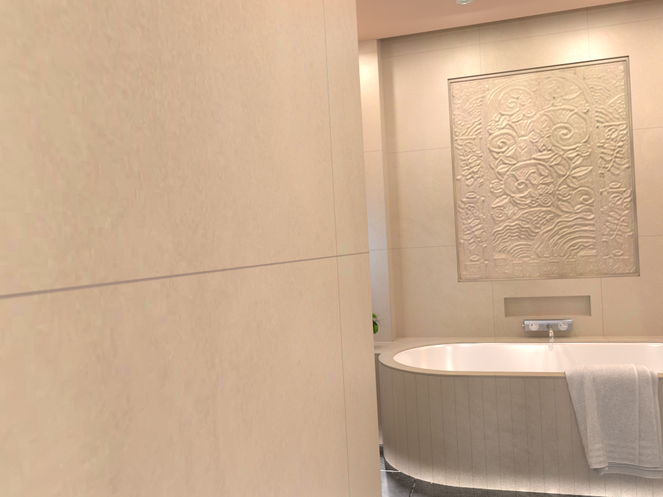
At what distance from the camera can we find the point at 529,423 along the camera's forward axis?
2.63 metres

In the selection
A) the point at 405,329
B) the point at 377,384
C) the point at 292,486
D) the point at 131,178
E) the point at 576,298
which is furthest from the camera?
the point at 405,329

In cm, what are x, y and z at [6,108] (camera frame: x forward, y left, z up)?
(26, 15, 6)

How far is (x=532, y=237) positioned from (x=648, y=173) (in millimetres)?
754

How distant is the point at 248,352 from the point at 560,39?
3.66 meters

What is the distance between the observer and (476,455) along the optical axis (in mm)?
2699

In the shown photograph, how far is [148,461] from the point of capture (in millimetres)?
345

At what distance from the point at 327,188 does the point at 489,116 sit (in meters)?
3.21

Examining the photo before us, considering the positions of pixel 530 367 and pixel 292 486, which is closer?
pixel 292 486

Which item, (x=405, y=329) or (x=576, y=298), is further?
(x=405, y=329)

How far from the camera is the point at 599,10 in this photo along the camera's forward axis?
3.48 metres

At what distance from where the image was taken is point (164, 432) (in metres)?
0.36

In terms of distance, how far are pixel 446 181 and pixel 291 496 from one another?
11.0 ft

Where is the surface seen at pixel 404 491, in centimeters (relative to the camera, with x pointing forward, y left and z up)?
(271, -35, -115)

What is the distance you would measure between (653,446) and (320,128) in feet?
7.90

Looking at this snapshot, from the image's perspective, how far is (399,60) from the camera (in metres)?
3.82

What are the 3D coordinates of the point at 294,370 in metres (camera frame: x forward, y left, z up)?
(0.59, 0.04, -0.13)

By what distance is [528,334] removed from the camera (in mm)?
3628

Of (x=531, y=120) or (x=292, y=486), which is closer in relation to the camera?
(x=292, y=486)

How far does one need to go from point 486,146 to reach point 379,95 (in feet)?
2.51

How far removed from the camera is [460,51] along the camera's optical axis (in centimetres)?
371

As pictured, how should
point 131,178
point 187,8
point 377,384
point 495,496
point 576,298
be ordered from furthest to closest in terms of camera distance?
point 576,298 > point 377,384 > point 495,496 > point 187,8 > point 131,178

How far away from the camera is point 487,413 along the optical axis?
8.79 ft
